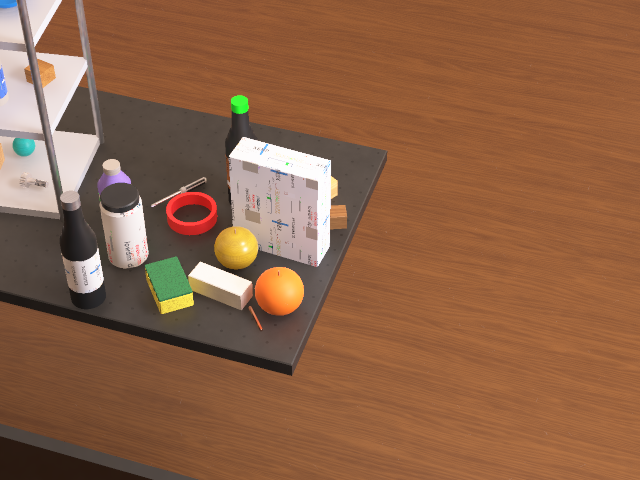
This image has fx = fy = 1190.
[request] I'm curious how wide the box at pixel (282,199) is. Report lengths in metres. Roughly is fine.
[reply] 0.2 m
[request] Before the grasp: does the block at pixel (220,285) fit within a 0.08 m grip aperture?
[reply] yes
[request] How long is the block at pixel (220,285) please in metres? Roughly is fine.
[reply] 0.1 m
